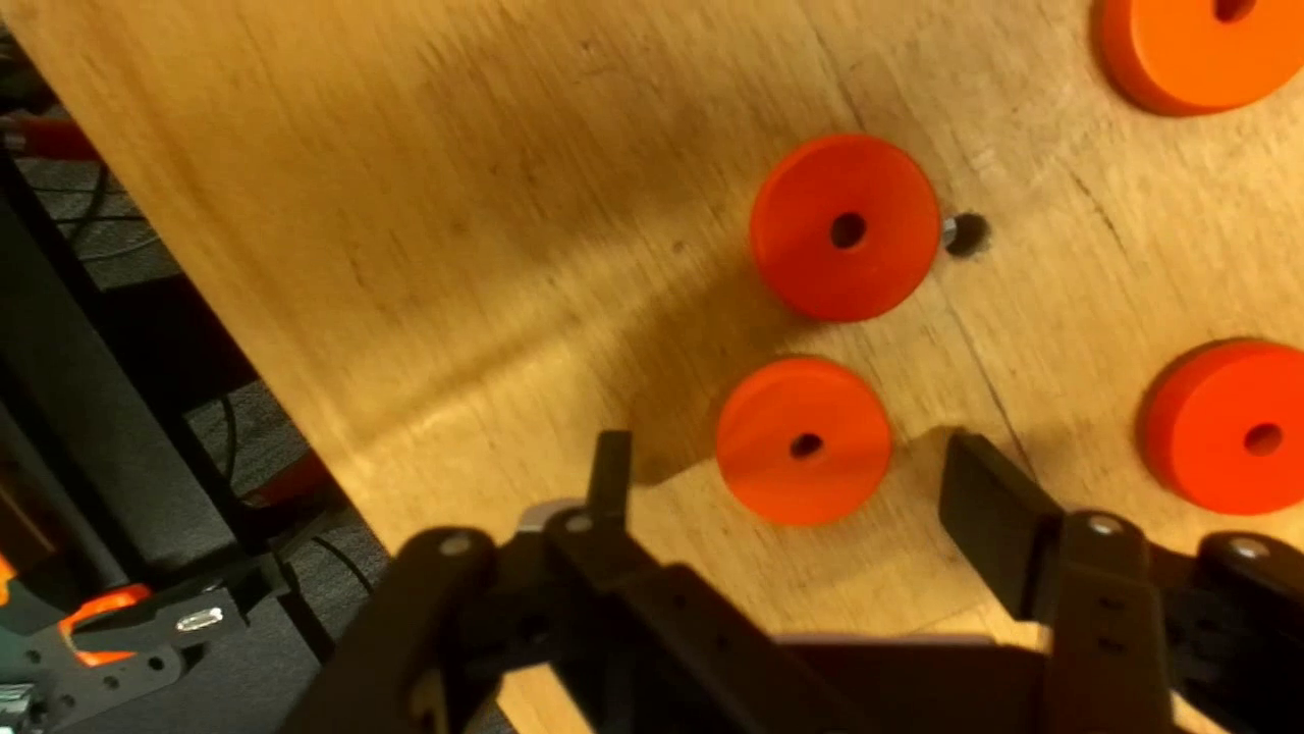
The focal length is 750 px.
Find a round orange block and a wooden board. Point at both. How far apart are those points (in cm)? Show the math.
Round orange block: at (803, 434), depth ≈ 16.5 cm
Wooden board: at (441, 181), depth ≈ 15.7 cm
Gap in the image plane ≈ 9.4 cm
Depth gap = 16.5 − 15.7 = 0.8 cm
Total distance = √(gap in the image plane² + depth gap²) = √(9.4² + 0.8²) = 9.4 cm
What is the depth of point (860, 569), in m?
0.176
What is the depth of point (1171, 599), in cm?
11.3
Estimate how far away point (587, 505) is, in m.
0.128
